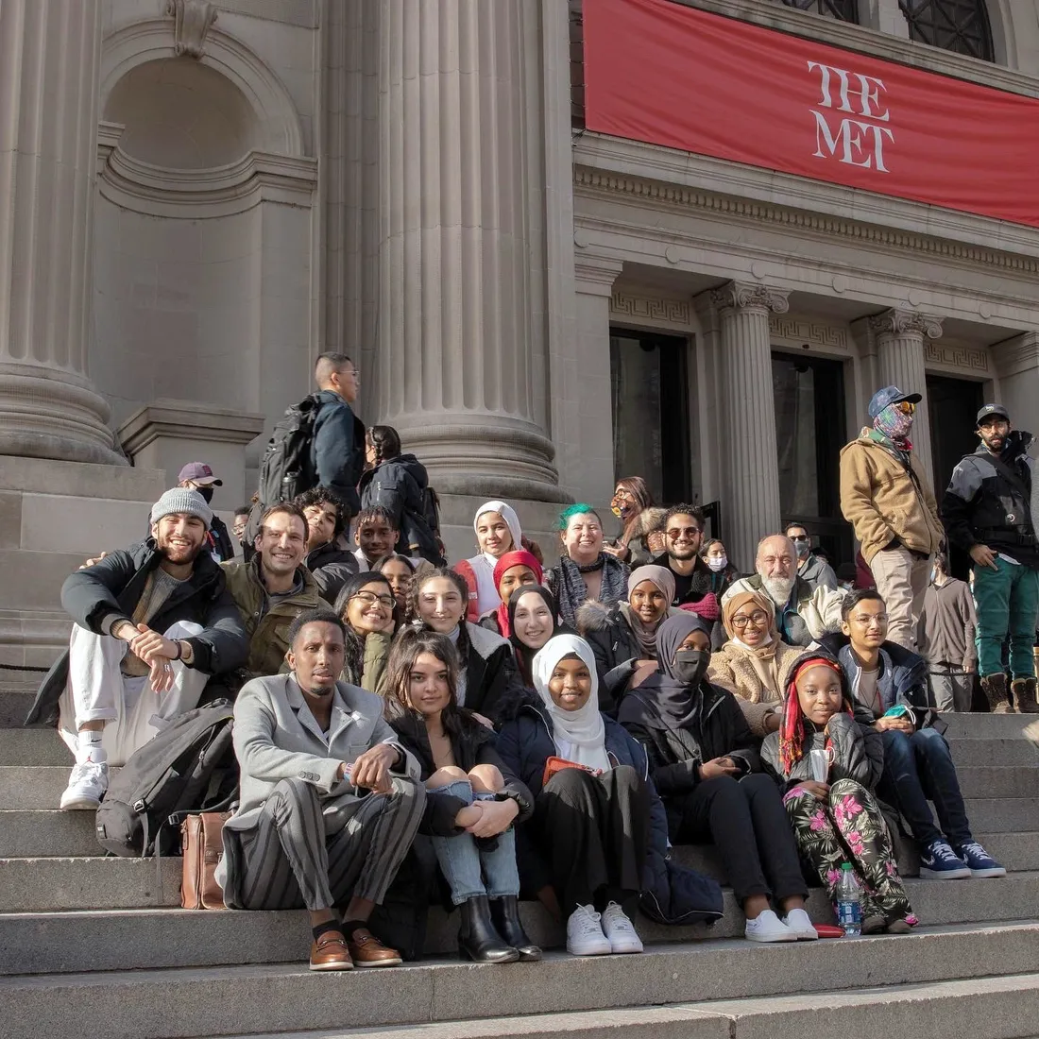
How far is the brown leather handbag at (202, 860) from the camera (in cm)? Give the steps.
Edge pixels: (207, 811), (206, 910)
Real size ≈ 37.2 cm
Size in pixels = √((207 − 206)² + (910 − 811)²) = 99 px
Focal length ≈ 1540 px
Distance from the camera = focal length × real size ÷ size in pixels = 1540 × 37.2 ÷ 99 = 578.7 cm
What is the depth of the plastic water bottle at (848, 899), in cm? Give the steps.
Edge pixels: (849, 862), (848, 936)
Real size ≈ 32.8 cm
Size in pixels = √((849 − 848)² + (936 − 862)²) = 74 px
Distance from the camera = focal length × real size ÷ size in pixels = 1540 × 32.8 ÷ 74 = 682.6 cm
